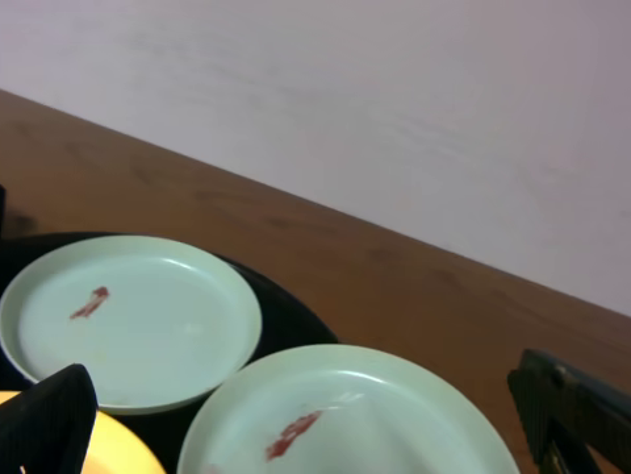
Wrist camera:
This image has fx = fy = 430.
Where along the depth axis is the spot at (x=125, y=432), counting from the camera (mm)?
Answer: The spot at (x=125, y=432) appears at a camera distance of 225 mm.
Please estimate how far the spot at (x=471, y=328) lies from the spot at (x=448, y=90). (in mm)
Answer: Straight-line distance, the spot at (x=471, y=328) to the spot at (x=448, y=90): 286 mm.
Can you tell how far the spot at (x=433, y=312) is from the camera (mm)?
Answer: The distance from the camera to the spot at (x=433, y=312) is 454 mm.
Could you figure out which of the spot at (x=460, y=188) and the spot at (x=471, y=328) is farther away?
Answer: Between the spot at (x=460, y=188) and the spot at (x=471, y=328), the object deeper in the scene is the spot at (x=460, y=188).
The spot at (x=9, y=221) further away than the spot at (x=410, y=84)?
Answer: No
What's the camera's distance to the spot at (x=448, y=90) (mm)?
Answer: The estimated depth of the spot at (x=448, y=90) from the camera is 529 mm.
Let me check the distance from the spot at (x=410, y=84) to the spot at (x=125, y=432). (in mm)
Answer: The distance from the spot at (x=410, y=84) to the spot at (x=125, y=432) is 483 mm.
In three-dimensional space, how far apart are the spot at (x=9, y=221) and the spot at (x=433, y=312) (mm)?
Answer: From the spot at (x=9, y=221) to the spot at (x=433, y=312) it is 424 mm.
